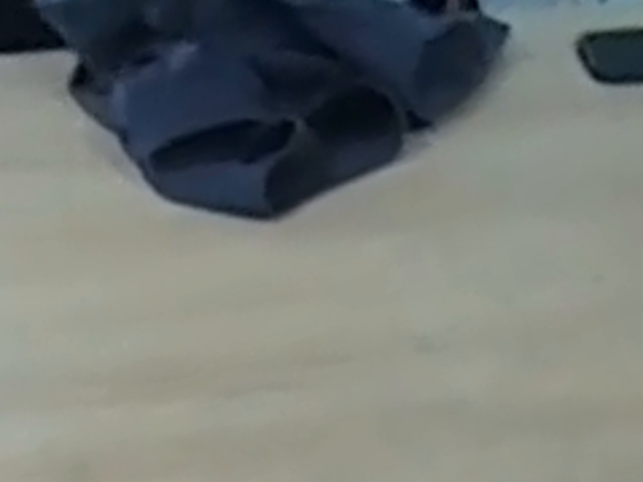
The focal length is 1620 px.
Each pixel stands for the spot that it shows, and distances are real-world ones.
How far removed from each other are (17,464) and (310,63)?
38.7 centimetres

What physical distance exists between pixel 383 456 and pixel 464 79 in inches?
15.87

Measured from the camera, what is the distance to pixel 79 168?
104.1 cm

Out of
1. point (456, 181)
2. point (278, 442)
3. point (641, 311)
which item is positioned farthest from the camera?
point (456, 181)

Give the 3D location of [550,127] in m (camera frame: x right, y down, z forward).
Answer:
(0.144, -0.072, 1.052)

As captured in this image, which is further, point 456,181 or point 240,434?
point 456,181

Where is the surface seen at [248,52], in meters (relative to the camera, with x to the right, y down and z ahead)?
(-0.048, -0.125, 1.081)

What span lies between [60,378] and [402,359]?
179 mm

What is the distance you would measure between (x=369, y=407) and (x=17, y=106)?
0.411 m

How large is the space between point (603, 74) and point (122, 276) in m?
0.425

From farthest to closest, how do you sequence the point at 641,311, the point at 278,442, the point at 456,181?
the point at 456,181, the point at 641,311, the point at 278,442

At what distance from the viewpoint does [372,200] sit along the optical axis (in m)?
0.973

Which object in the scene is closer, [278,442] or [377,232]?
[278,442]

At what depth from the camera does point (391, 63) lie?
1.052 m

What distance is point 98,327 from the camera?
0.888 metres

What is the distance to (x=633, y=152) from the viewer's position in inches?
40.04

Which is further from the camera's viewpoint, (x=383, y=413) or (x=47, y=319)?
(x=47, y=319)

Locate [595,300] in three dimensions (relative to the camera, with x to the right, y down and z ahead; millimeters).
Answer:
(144, 31, 881)

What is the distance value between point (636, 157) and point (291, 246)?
22.5 centimetres

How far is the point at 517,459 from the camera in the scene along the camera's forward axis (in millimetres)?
777

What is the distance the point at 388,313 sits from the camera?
2.844 feet

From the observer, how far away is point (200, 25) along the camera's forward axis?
108.4cm

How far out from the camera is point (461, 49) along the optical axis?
44.45 inches
